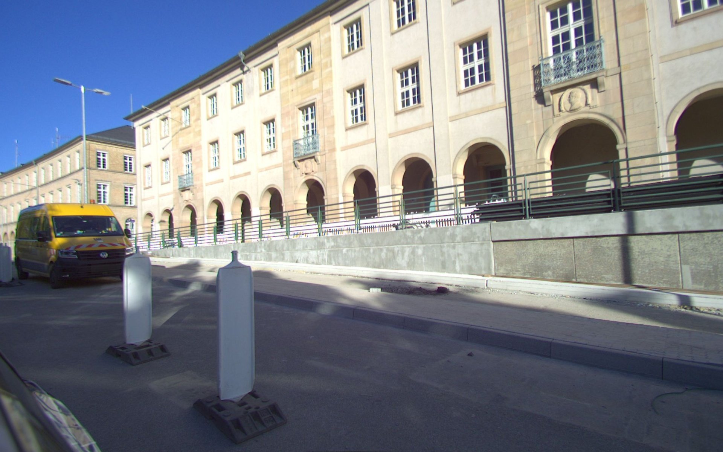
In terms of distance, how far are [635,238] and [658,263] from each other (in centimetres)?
66

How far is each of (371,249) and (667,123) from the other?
10.2m

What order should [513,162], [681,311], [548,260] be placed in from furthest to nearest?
1. [513,162]
2. [548,260]
3. [681,311]

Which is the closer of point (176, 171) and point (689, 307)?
point (689, 307)

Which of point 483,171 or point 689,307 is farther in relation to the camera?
point 483,171

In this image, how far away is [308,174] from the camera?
2244 centimetres

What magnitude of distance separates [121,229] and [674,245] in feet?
49.2

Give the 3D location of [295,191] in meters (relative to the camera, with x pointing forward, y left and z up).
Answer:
(23.20, 3.71, 1.98)

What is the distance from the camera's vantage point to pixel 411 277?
11.5m

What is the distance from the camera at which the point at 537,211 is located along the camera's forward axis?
32.5 feet

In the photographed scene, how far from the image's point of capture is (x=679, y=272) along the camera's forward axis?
7.96 meters

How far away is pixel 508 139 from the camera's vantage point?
1521cm

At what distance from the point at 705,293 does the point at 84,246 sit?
1476 centimetres

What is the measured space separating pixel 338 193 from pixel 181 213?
17.3 meters

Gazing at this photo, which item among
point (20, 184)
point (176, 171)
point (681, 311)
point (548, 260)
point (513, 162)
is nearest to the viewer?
point (681, 311)

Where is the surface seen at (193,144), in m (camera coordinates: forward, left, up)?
(30.64, 13.24, 6.38)

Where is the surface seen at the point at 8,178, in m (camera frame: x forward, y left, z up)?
(59.40, 55.02, 7.14)

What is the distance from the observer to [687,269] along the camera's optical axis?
790 cm

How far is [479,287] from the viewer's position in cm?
1010

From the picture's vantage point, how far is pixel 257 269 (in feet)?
54.1

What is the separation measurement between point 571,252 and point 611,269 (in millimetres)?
890

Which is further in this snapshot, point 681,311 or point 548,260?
point 548,260

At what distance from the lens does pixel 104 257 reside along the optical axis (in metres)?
10.8
